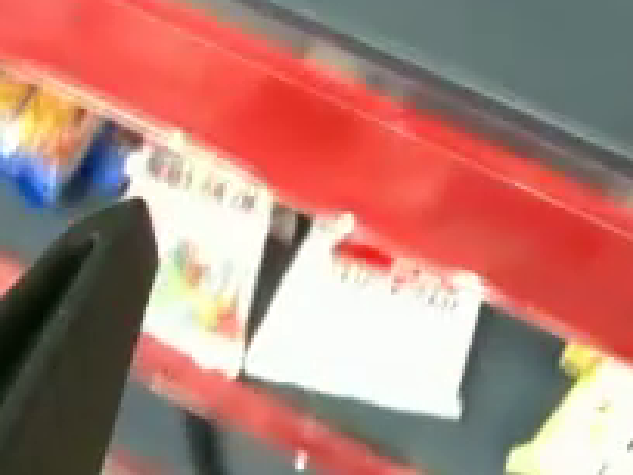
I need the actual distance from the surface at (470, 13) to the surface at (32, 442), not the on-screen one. 187 mm or so.
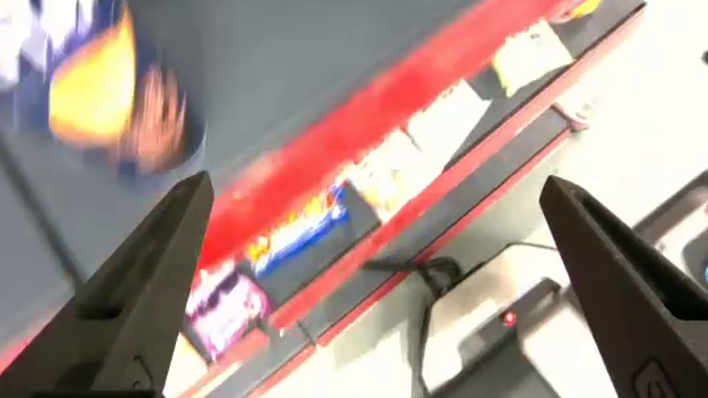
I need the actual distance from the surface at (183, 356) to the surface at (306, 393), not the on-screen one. 517 mm or so.
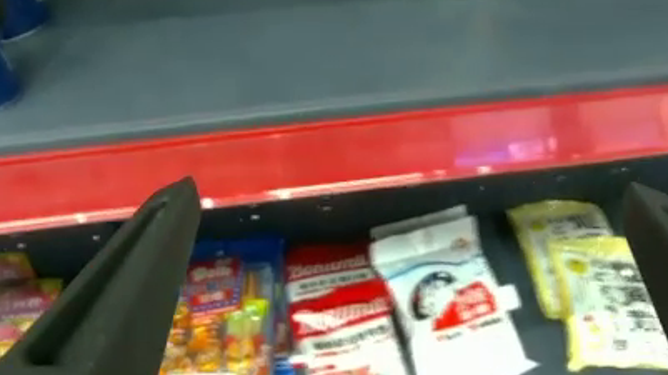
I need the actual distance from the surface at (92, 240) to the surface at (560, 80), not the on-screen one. 659 mm or so.
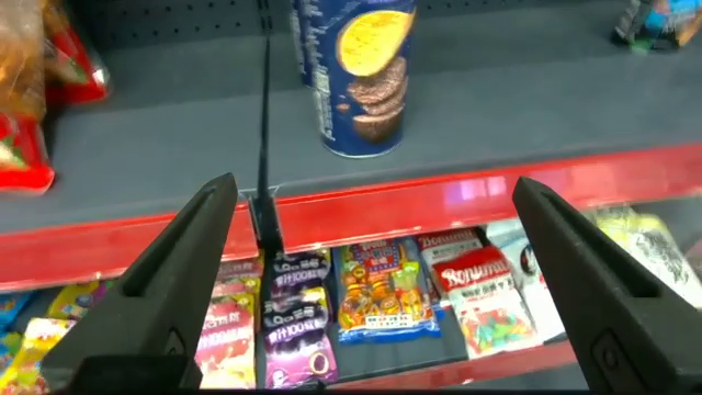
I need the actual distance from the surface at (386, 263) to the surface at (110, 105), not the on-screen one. 467 mm or so.
